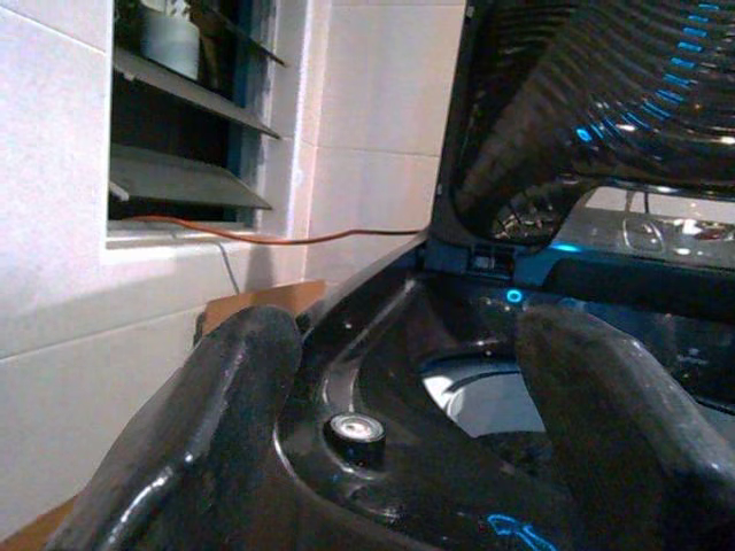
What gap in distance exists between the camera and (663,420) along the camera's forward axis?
6.2 centimetres

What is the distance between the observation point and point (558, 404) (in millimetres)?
87

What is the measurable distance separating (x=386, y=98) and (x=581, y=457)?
1.067 metres

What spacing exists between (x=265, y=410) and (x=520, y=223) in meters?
0.495

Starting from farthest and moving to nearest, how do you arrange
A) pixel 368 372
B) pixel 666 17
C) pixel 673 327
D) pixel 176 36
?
1. pixel 176 36
2. pixel 673 327
3. pixel 666 17
4. pixel 368 372

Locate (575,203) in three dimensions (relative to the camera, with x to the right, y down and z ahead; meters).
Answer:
(0.221, -0.082, 0.512)

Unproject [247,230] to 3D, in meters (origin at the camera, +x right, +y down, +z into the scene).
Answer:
(-0.284, -0.106, 1.036)

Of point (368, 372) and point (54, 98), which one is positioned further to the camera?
point (54, 98)

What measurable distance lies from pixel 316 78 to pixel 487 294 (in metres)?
0.735

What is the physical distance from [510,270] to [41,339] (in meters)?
0.538

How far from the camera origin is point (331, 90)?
42.66 inches

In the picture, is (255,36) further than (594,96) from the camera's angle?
Yes

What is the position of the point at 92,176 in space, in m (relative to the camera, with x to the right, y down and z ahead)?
(-0.335, -0.121, 0.546)

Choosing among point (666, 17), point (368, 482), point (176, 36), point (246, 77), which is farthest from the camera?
point (246, 77)

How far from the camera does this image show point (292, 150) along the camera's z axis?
104.1 centimetres

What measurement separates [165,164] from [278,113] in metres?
0.295

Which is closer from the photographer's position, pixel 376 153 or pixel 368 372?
pixel 368 372

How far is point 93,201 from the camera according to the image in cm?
55.1

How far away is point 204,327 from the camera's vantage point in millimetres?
735

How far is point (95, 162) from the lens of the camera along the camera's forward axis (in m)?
0.549

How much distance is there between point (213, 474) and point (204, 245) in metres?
0.747

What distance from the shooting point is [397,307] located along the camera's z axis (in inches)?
17.27

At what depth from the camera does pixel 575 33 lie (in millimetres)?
476
